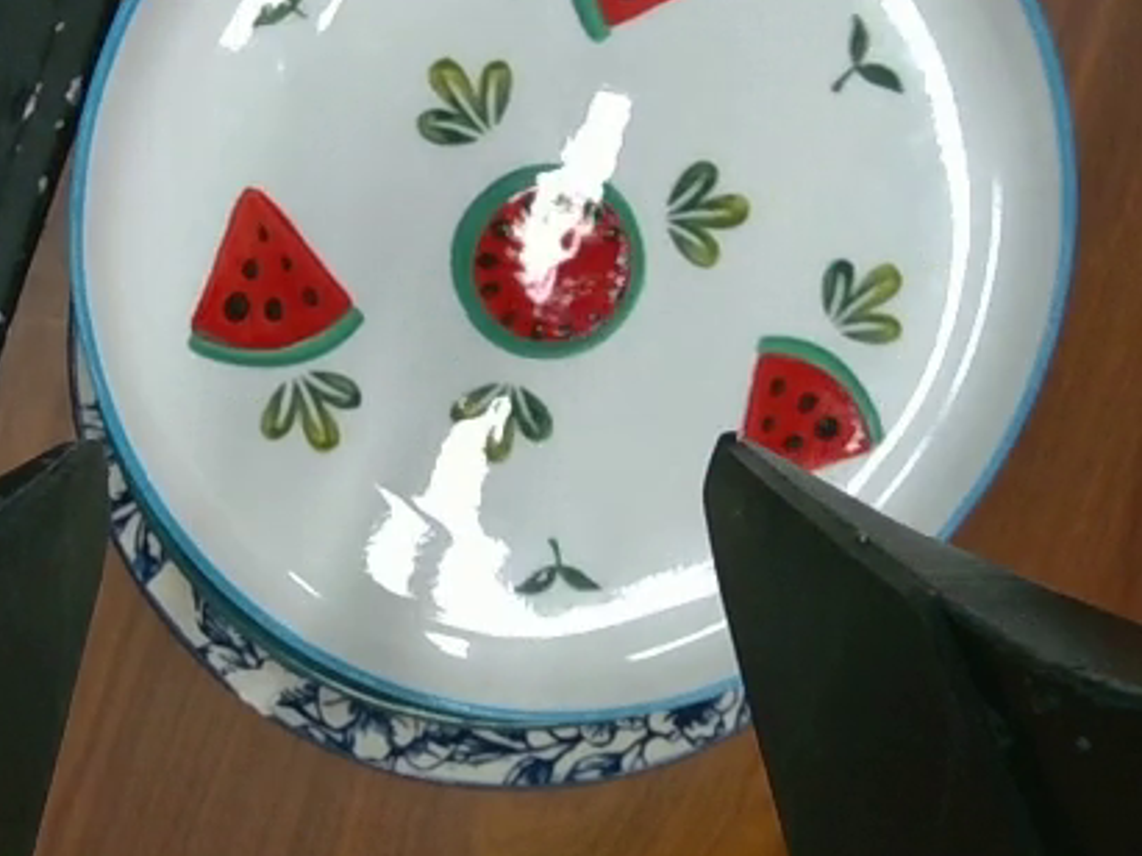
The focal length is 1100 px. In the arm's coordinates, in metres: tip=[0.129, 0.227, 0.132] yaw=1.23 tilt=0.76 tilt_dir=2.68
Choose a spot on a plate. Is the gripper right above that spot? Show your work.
Plate: at (573, 112)
Going straight down, the gripper lands at: (363, 363)
Offset right in the picture ≈ 0.044 m
Offset up in the picture ≈ 0.053 m
Picture right, in the arm's axes = (cos(yaw), sin(yaw)) = (cos(1.23), sin(1.23)) = (0.334, 0.942)
Picture up, in the arm's axes = (-sin(yaw), cos(yaw)) = (-0.942, 0.334)
Move = offset right × picture right + offset up × picture up = 0.044 × (0.334, 0.942) + 0.053 × (-0.942, 0.334) = (-0.035, 0.059) m
Goal = tip + move = (0.129, 0.227) + (-0.035, 0.059) = (0.094, 0.286) m
Distance to move = √((-0.035)² + 0.059²) = 0.069 m
Lined up (within 0.02 m)? 0.069 ≥ 0.02, so no
